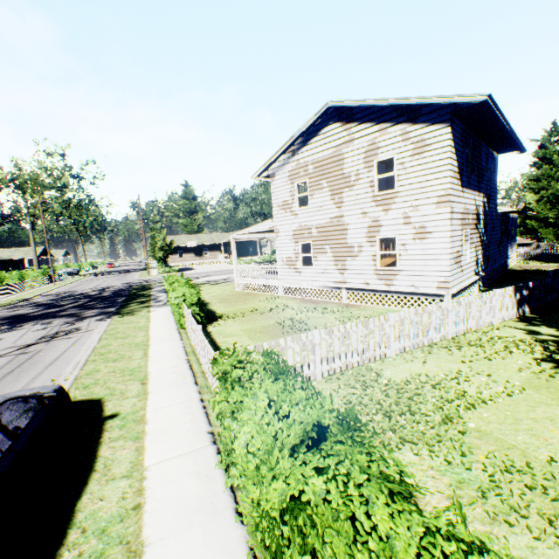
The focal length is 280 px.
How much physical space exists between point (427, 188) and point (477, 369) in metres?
7.61

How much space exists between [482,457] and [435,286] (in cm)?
866

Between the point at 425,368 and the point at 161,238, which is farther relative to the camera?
the point at 161,238

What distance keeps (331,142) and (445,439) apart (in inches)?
543

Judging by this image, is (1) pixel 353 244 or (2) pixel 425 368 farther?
(1) pixel 353 244

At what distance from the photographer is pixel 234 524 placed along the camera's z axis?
3.50m

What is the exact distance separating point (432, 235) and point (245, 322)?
894 cm

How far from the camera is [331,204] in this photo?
14992 mm

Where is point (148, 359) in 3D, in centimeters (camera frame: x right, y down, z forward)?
(-429, 261, 912)

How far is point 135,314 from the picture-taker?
16.2 m

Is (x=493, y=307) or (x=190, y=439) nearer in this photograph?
(x=190, y=439)

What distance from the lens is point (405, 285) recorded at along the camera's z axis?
12.8 meters

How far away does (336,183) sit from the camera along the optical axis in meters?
14.6

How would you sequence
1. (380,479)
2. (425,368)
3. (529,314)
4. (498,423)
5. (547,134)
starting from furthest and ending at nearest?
(547,134) > (529,314) > (425,368) > (498,423) > (380,479)

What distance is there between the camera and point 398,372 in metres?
7.21

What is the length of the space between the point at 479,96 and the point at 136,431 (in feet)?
45.5

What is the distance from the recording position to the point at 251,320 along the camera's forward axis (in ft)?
43.3

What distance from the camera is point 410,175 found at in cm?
1198

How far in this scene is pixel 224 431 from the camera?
4.30 metres

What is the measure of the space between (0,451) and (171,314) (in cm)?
1215

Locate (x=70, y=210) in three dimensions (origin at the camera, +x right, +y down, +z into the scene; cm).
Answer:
(-5365, -1759, 7169)

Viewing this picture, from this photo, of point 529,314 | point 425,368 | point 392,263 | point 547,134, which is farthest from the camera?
point 547,134

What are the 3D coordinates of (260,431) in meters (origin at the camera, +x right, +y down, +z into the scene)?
(-0.18, 1.50, 2.75)
